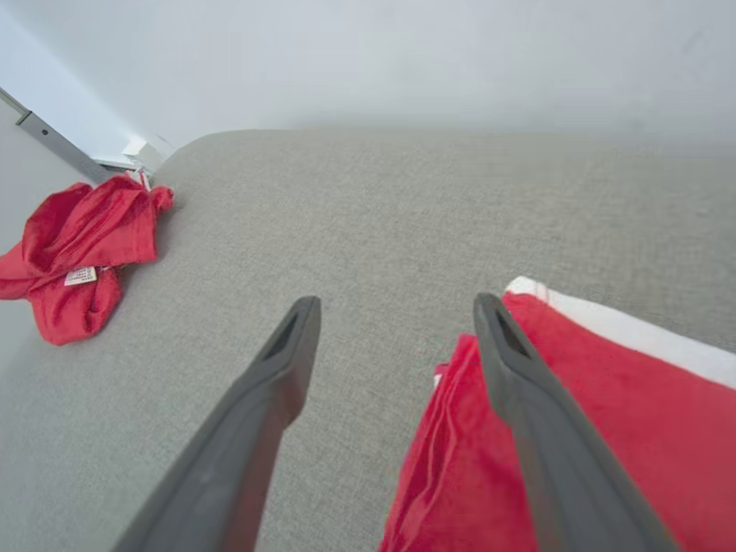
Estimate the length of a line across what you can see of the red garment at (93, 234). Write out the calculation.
Physical size ≈ 15.1 cm
Edge pixels: (33, 311), (134, 182)
Size in pixels = √((134 − 33)² + (311 − 182)²) = 164 px
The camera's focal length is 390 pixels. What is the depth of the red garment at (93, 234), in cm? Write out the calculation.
Depth = focal length × physical size ÷ size in pixels = 390 × 15.1 ÷ 164 = 35.9 cm
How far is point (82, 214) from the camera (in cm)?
35.2
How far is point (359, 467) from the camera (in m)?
0.203
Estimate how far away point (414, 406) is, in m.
0.209
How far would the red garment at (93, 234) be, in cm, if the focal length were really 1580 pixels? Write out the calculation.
Depth = focal length × physical size ÷ size in pixels = 1580 × 15.1 ÷ 164 = 145.5 cm
